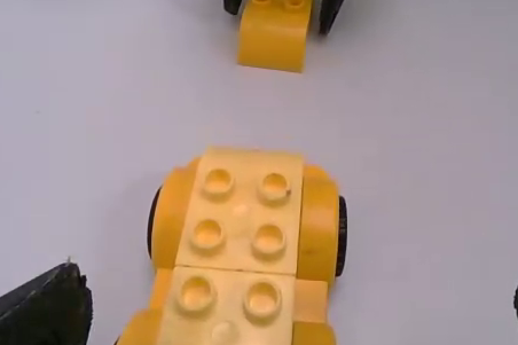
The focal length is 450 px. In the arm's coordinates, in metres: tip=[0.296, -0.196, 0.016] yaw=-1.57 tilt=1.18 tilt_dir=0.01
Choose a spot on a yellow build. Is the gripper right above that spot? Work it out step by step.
Yellow build: at (248, 225)
Going straight down, the gripper lands at: (301, 320)
Error right in the image ≈ -0.014 m
Error up in the image ≈ 0.025 m
Image right, in the arm's axes = (cos(yaw), sin(yaw)) = (cos(-1.57), sin(-1.57)) = (0.001, -1.000)
Image up, in the arm's axes = (-sin(yaw), cos(yaw)) = (1.000, 0.001)
Move = error right × image right + error up × image up = -0.014 × (0.001, -1.000) + 0.025 × (1.000, 0.001) = (0.025, 0.014) m
Goal = tip + move = (0.296, -0.196) + (0.025, 0.014) = (0.321, -0.182) m
Length of the move = √(0.025² + 0.014²) = 0.029 m
Lined up (within 0.02 m)? 0.029 ≥ 0.02, so no
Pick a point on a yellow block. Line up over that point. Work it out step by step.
Yellow block: at (276, 16)
Going straight down, the gripper lands at: (301, 320)
Error right in the image ≈ -0.010 m
Error up in the image ≈ 0.140 m
Image right, in the arm's axes = (cos(yaw), sin(yaw)) = (cos(-1.57), sin(-1.57)) = (0.001, -1.000)
Image up, in the arm's axes = (-sin(yaw), cos(yaw)) = (1.000, 0.001)
Move = error right × image right + error up × image up = -0.010 × (0.001, -1.000) + 0.140 × (1.000, 0.001) = (0.140, 0.010) m
Goal = tip + move = (0.296, -0.196) + (0.140, 0.010) = (0.436, -0.186) m
Length of the move = √(0.140² + 0.010²) = 0.140 m
Lined up already (within 0.02 m)? 0.140 ≥ 0.02, so no
